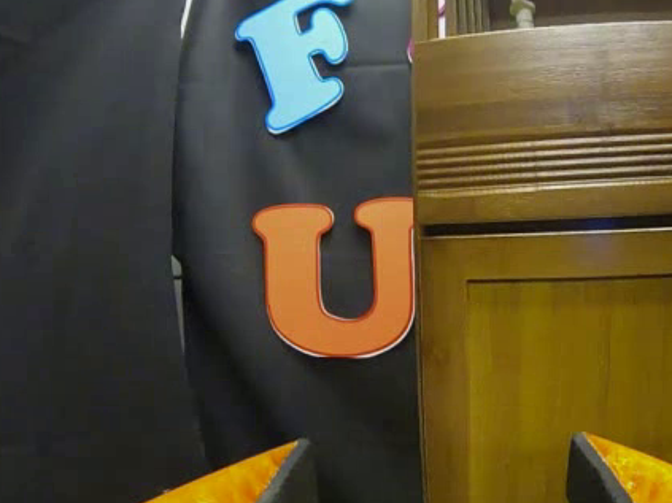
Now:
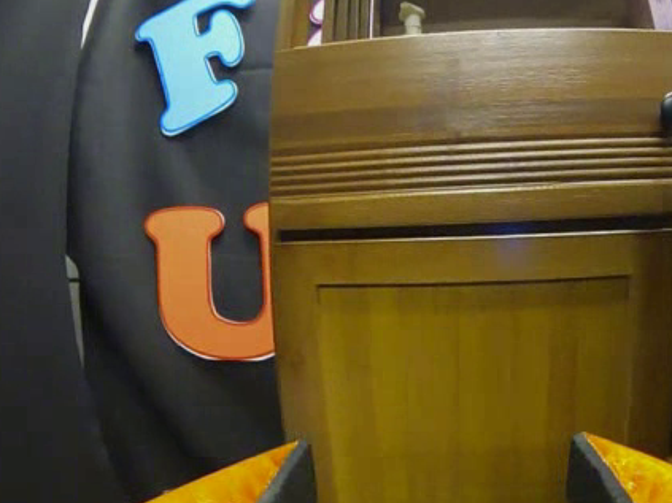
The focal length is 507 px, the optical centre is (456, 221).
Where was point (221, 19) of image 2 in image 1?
[322, 17]
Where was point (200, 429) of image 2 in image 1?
[300, 426]
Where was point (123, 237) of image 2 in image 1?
[230, 235]
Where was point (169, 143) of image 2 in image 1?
[275, 141]
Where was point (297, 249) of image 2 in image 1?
[447, 244]
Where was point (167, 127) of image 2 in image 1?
[273, 125]
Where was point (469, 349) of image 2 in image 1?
[619, 345]
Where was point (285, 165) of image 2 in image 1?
[431, 158]
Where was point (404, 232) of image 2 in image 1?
[558, 225]
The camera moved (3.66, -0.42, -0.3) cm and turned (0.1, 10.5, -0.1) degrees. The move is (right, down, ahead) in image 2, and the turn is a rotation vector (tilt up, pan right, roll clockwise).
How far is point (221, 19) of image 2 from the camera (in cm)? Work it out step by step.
In image 1: (322, 17)
Lens distortion: too large to triangulate
Depth by eye ≈ 78.3 cm
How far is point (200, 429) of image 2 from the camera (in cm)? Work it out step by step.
In image 1: (300, 426)
Lens distortion: too large to triangulate
Depth by eye ≈ 75.6 cm
